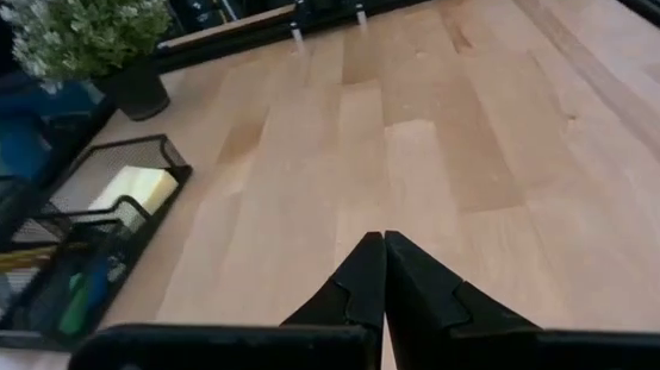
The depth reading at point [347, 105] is 0.440 m.
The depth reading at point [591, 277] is 0.223 m.
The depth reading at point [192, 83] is 0.625 m.
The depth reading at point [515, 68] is 0.397 m.
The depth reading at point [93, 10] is 0.441 m.
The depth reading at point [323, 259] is 0.292 m.
